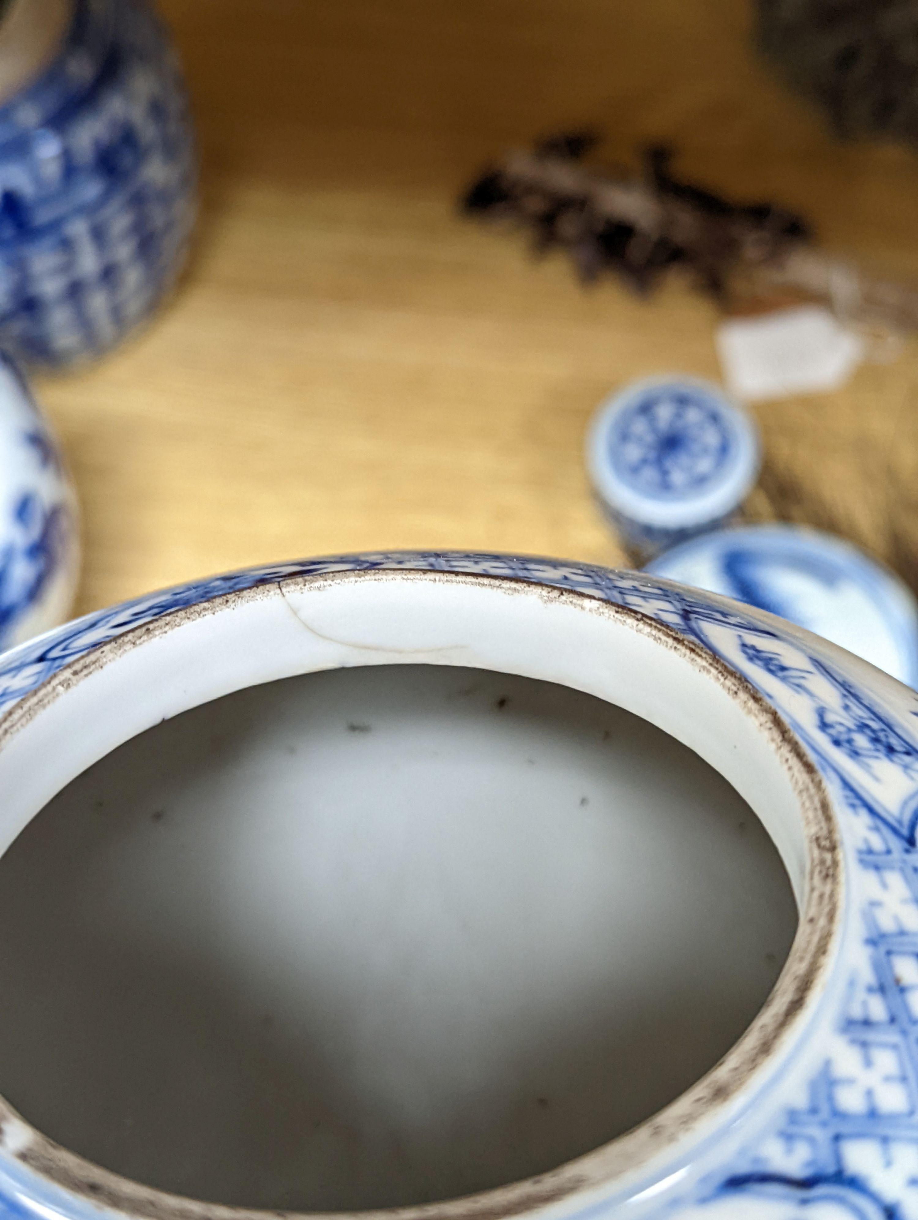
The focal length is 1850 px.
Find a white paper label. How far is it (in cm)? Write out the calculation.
Location: (786, 353)
Endpoints: (719, 356), (863, 348)
Size in pixels = √((863 − 719)² + (356 − 348)²) = 144 px
Actual size ≈ 4.7 cm
Distance from the camera = focal length × actual size / size in pixels = 1850 × 4.7 / 144 = 60.4 cm
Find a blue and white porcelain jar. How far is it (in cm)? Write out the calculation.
Location: (669, 461)
Endpoints: (611, 520), (730, 400)
Size in pixels = √((730 − 611)² + (520 − 400)²) = 169 px
Actual size ≈ 5.1 cm
Distance from the camera = focal length × actual size / size in pixels = 1850 × 5.1 / 169 = 55.8 cm
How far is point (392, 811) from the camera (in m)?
0.399
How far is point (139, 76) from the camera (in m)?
0.526
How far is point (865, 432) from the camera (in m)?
0.582
